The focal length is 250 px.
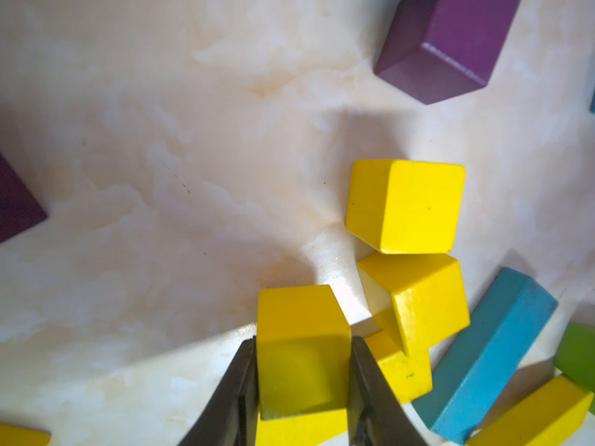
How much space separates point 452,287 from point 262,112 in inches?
3.82

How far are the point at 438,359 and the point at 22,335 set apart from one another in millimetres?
190

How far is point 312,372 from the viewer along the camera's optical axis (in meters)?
0.08

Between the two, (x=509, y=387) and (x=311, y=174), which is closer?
(x=311, y=174)

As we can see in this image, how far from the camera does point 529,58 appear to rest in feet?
0.38

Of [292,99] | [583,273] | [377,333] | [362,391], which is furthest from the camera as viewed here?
[583,273]

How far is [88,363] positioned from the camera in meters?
0.10

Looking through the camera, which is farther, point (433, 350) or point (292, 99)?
point (433, 350)

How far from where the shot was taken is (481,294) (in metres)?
0.14

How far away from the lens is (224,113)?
9.2 cm

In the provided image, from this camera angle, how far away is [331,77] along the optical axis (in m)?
0.10

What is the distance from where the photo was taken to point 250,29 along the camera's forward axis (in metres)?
0.09

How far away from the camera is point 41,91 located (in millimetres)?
79

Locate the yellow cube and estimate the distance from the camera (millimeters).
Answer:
(302, 309), 94 millimeters

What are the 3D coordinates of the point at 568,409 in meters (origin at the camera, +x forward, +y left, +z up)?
(0.146, -0.156, -0.101)

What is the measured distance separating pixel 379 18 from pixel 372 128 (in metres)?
0.04

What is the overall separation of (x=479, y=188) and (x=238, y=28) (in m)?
0.13

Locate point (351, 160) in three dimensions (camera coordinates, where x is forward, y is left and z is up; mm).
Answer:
(107, -24, 26)
